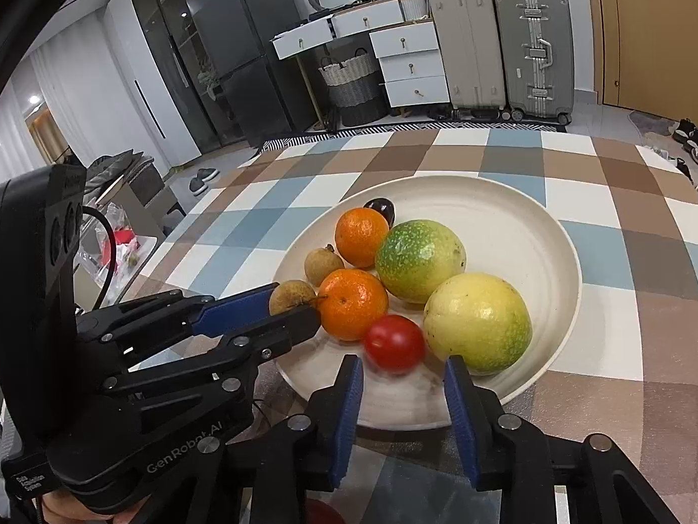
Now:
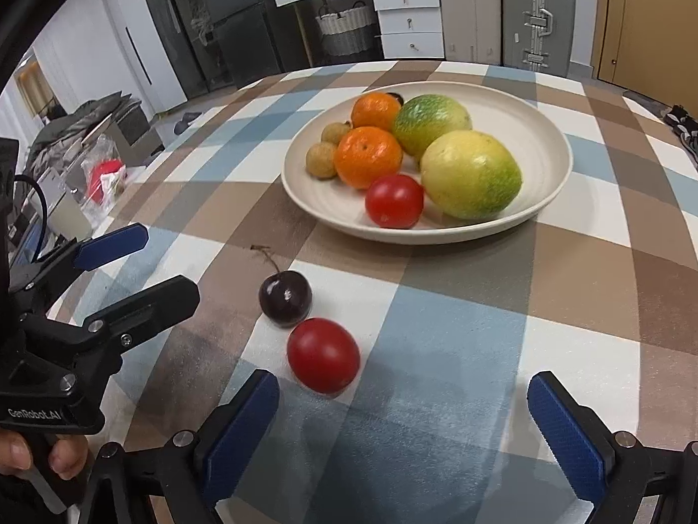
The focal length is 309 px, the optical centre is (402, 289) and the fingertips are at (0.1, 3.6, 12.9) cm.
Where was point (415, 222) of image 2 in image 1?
[413, 369]
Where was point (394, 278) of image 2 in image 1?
[386, 447]
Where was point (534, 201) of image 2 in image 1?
[538, 343]
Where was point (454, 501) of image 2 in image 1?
out of view
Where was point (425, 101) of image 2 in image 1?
[406, 236]
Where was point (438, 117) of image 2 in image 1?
[421, 260]
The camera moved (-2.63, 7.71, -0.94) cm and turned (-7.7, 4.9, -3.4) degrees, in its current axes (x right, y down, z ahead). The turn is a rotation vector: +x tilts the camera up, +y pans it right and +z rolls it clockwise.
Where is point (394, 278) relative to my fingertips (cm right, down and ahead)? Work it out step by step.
Match in image 1: (386, 447)
Lens distortion: too large to triangulate
Depth ≈ 18.6 cm
Right of the camera = (x − centre x) × depth / focal length = (394 − 402) × 18.6 / 309 = -0.5 cm
Down from the camera = (y − centre y) × depth / focal length = (278 − 289) × 18.6 / 309 = -0.7 cm
Offset = (right, down, depth) − fingertips = (-0.5, -0.7, 18.6) − (0.1, 3.6, 12.9) = (-0.6, -4.3, 5.7) cm
Between the fingers? no
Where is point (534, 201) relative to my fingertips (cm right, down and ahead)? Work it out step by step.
Match in image 1: (538, 343)
Lens distortion: too large to triangulate
Depth ≈ 19.6 cm
Right of the camera ≈ 9.2 cm
Down from the camera ≈ -6.2 cm
Offset = (right, down, depth) − fingertips = (9.2, -6.2, 19.6) − (0.1, 3.6, 12.9) = (9.1, -9.8, 6.7) cm
Between the fingers? no
